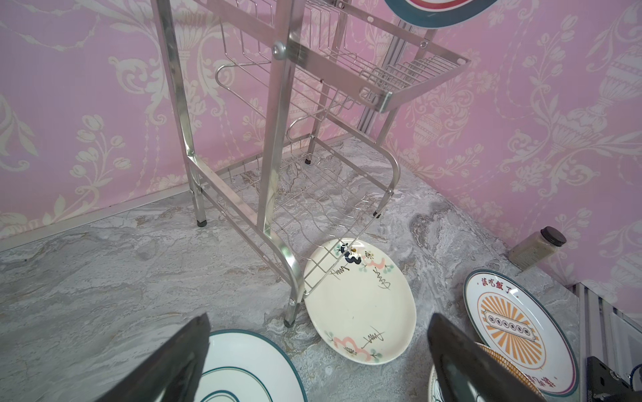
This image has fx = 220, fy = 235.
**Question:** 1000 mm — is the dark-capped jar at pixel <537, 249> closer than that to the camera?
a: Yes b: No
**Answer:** a

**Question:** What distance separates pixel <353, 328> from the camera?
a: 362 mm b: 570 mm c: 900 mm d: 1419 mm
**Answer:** a

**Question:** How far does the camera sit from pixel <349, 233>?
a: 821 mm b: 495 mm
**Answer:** b

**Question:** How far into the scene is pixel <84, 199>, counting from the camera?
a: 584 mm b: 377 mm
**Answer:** b

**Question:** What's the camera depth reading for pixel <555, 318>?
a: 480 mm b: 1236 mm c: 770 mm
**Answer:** a

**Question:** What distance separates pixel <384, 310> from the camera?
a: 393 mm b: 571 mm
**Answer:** a

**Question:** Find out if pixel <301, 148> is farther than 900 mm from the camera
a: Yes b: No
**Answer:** b

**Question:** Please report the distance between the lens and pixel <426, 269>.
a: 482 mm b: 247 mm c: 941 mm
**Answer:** a

